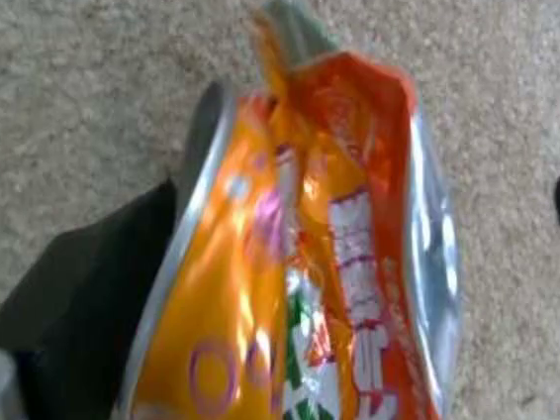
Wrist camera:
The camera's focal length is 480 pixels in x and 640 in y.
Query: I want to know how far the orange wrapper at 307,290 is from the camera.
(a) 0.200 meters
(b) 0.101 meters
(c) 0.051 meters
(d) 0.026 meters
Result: (b) 0.101 meters
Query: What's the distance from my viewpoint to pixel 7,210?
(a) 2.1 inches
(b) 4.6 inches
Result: (b) 4.6 inches
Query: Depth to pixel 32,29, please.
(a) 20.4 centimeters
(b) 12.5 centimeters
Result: (b) 12.5 centimeters
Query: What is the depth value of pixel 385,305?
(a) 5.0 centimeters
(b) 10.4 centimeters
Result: (b) 10.4 centimeters
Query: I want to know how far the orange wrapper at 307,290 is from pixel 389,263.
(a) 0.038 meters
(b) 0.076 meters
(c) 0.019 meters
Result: (c) 0.019 meters
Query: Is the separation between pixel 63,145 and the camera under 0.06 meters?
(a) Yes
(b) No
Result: (b) No
